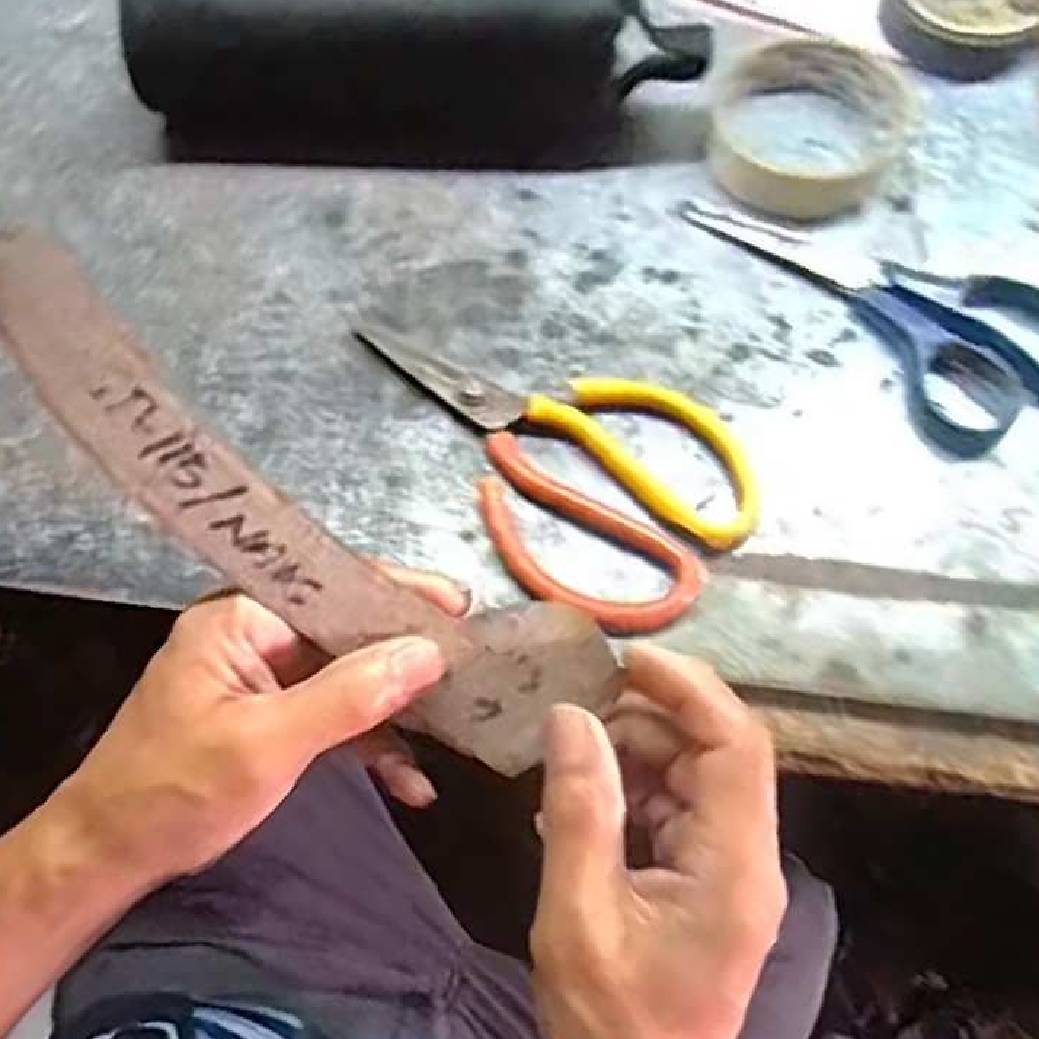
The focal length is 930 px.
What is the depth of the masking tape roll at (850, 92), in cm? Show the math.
Edges: (709, 123), (918, 123)
Real size: about 9.4 cm
Apparent size = 918 - 709 = 209 px
Depth = focal length * real size / apparent size = 930 * 9.4 / 209 = 41.8 cm
